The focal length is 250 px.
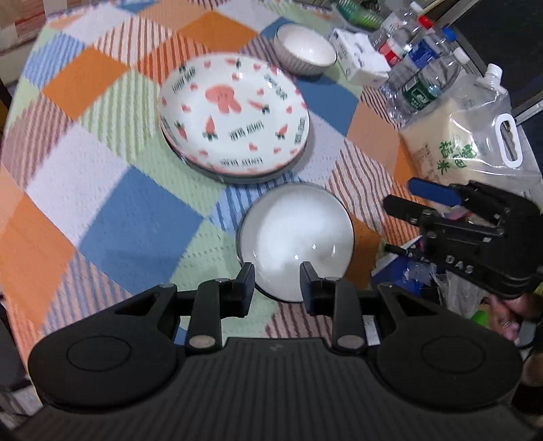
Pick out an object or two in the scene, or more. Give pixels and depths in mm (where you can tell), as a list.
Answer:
- white tissue box (360, 58): 430 mm
- plain white bowl (295, 241)

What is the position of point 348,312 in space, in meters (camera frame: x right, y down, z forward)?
(0.024, 0.033, 0.076)

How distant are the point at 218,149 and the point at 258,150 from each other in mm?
52

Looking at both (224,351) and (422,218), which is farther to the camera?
(422,218)

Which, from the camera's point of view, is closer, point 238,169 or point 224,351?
point 224,351

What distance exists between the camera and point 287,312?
29.7 centimetres

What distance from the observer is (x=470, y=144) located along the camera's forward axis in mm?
334

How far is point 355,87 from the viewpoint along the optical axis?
1.541 ft

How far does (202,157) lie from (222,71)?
149 mm

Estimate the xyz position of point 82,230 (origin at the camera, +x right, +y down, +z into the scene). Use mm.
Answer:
(-224, 23, 234)

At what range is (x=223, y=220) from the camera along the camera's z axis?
30.2cm

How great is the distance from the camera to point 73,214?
0.23m

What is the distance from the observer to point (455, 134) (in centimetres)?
34.3

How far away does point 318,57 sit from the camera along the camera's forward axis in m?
0.41

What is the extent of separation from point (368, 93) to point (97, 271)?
1.873 ft

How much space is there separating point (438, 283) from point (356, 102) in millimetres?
368

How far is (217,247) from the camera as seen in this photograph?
0.29m

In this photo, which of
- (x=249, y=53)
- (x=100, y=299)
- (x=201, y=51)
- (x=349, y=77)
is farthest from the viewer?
(x=349, y=77)
